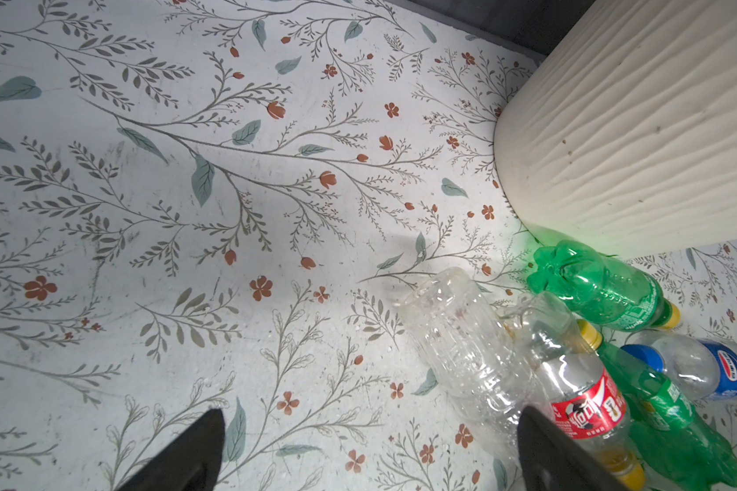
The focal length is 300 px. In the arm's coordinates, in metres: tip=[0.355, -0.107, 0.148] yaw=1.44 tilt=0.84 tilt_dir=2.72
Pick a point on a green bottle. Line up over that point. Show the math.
Green bottle: pixel (608, 291)
Going straight down, the gripper lands at: (310, 393)
Offset right in the picture ≈ 0.249 m
Offset up in the picture ≈ 0.074 m
Picture right, in the arm's axes = (cos(yaw), sin(yaw)) = (cos(1.44), sin(1.44)) = (0.130, 0.991)
Picture up, in the arm's axes = (-sin(yaw), cos(yaw)) = (-0.991, 0.130)
Move = offset right × picture right + offset up × picture up = 0.249 × (0.130, 0.991) + 0.074 × (-0.991, 0.130) = (-0.041, 0.256) m
Target = tip + move = (0.355, -0.107) + (-0.041, 0.256) = (0.314, 0.149) m
Length of the move = √((-0.041)² + 0.256²) = 0.259 m
Lined up to begin with (within 0.02 m)? 0.259 ≥ 0.02, so no
